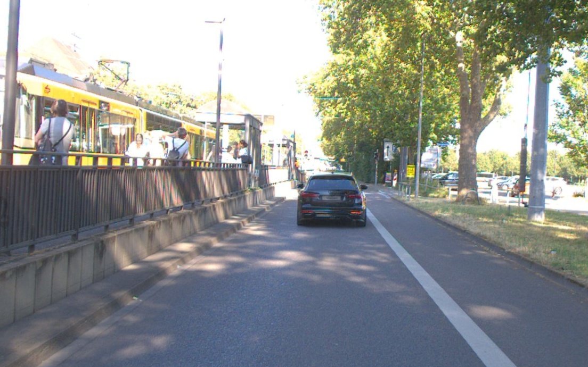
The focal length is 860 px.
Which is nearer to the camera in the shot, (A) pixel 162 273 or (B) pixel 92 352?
(B) pixel 92 352

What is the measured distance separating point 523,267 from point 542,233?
607 cm

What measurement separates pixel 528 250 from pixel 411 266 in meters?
2.57

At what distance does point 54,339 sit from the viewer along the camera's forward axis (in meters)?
7.16

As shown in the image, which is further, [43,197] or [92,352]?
[43,197]

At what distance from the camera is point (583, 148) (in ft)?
198

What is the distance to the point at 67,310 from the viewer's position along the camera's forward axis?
8299mm

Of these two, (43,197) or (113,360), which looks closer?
(113,360)

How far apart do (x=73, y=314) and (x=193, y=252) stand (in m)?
6.13

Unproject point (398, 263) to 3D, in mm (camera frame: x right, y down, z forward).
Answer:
(1679, 1231, 13805)

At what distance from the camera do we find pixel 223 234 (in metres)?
18.5

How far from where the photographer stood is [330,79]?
77.7 m

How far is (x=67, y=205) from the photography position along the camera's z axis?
945 centimetres

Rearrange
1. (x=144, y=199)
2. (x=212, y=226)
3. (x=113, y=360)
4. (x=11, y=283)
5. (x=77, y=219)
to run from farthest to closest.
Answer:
(x=212, y=226)
(x=144, y=199)
(x=77, y=219)
(x=11, y=283)
(x=113, y=360)

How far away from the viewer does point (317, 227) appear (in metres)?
22.0

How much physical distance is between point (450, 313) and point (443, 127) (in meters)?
52.8

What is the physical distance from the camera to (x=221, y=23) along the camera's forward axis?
23092 millimetres

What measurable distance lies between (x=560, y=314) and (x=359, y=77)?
6952 centimetres

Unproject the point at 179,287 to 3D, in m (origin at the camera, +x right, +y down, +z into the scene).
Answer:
(-1.42, 1.24, 10.88)

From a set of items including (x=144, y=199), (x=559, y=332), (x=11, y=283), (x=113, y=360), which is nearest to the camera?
(x=113, y=360)

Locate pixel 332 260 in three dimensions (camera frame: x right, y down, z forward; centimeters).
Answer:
(63, 120, 1414)

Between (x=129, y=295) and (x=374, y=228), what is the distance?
12934 millimetres

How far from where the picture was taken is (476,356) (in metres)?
7.11
